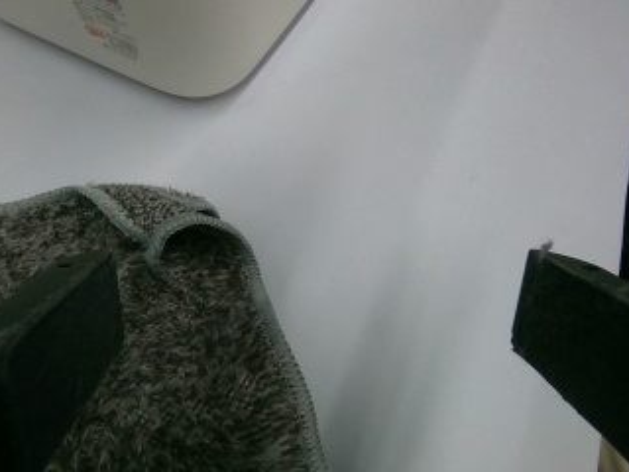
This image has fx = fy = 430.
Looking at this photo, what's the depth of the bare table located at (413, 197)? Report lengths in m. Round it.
0.19 meters
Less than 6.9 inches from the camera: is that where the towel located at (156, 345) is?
Yes
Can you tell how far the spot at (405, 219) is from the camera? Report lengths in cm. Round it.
19 centimeters
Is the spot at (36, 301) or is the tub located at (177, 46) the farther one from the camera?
The tub located at (177, 46)
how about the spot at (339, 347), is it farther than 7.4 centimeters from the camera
Yes
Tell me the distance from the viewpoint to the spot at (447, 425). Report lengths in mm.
155 millimeters
